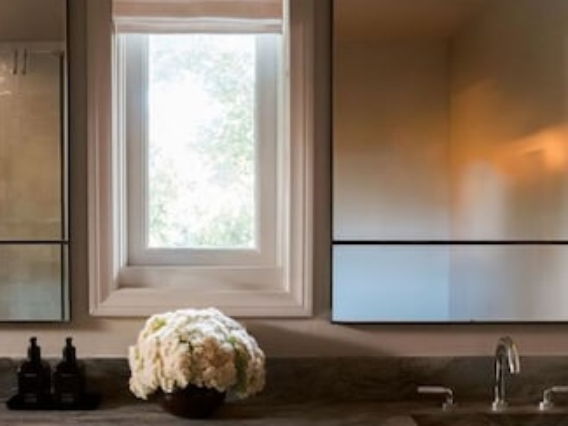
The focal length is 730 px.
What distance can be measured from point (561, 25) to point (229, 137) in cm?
93

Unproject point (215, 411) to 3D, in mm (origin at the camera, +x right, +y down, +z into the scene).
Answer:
(-167, 484, 1743)

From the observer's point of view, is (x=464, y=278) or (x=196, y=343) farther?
(x=464, y=278)

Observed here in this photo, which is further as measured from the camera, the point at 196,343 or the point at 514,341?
the point at 514,341

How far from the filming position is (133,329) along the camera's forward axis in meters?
1.93

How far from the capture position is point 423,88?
200 cm

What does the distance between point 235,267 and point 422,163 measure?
59cm

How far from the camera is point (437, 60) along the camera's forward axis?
200 centimetres

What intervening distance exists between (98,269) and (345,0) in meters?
0.97

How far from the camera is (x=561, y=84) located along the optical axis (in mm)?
2006

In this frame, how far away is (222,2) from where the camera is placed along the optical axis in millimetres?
1941

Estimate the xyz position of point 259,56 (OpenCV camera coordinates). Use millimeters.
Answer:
(-72, -439, 2059)

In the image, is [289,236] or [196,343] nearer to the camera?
[196,343]

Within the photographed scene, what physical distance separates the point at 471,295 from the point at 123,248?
96 centimetres

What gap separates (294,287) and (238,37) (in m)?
0.72

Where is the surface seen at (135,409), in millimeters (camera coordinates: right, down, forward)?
(-376, 497, 1791)

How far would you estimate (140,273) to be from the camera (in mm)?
2002

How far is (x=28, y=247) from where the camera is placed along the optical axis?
1.90 m

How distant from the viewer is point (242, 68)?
6.79 feet

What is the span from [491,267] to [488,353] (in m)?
0.23

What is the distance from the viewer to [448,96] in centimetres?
200
